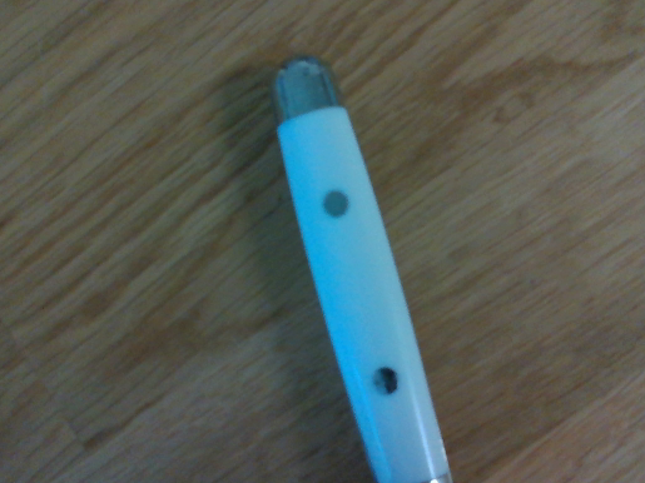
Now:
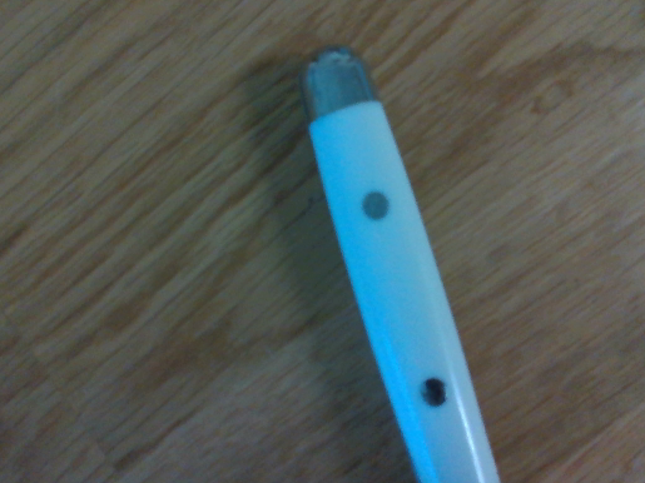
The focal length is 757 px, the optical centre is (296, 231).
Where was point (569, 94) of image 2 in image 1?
[529, 104]
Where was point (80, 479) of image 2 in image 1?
[51, 458]
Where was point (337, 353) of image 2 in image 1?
[300, 345]
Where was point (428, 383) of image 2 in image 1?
[381, 372]
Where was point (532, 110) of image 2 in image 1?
[494, 120]
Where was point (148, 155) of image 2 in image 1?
[128, 153]
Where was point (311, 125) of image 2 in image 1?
[278, 128]
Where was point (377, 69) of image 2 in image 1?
[347, 77]
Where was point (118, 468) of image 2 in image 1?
[87, 448]
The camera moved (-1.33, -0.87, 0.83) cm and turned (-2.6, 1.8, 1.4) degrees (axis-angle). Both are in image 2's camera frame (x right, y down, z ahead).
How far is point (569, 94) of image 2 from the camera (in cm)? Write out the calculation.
Same point in image 1: (529, 104)
Lens distortion: small
Without the rotation = (529, 104) rotated by (2.6, -1.8, -1.4) degrees = (502, 64)
Disparity in x = 502 − 569 = -67 px
Pixels from centre = 502 − 296 = 206 px
Depth = (focal length × move right − pixels from centre × move ahead) ÷ disparity = (757 × (-1.33) − 206 × 0.83) ÷ (-67) = (-1006.81 − 170.98) ÷ (-67) = -1177.79 ÷ (-67) = 17.6 cm
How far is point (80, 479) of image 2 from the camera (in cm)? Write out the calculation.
Same point in image 1: (51, 458)
Lens distortion: small
Without the rotation = (51, 458) rotated by (2.6, -1.8, -1.4) degrees = (33, 429)
Disparity in y = 429 − 479 = -50 px
Pixels from centre = 429 − 231 = 198 px
Depth = (focal length × move down − pixels from centre × move ahead) ÷ disparity = (757 × (-0.87) − 198 × 0.83) ÷ (-50) = (-658.59 − 164.34) ÷ (-50) = -822.93 ÷ (-50) = 16.5 cm
